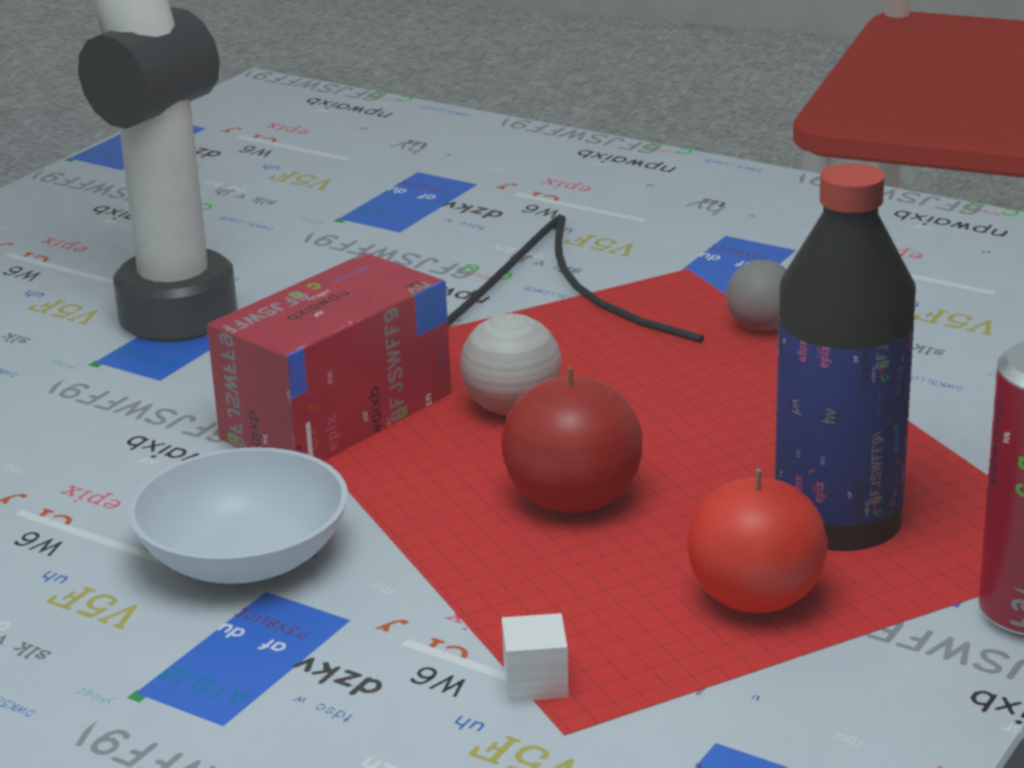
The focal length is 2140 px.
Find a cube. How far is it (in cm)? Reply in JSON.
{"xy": [535, 657], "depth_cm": 95.0}
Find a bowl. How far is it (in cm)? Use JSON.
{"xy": [239, 513], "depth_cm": 110.5}
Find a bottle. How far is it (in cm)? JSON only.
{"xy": [846, 364], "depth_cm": 101.5}
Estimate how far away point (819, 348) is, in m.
1.016
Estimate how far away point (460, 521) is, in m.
1.101
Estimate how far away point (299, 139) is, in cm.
160.4
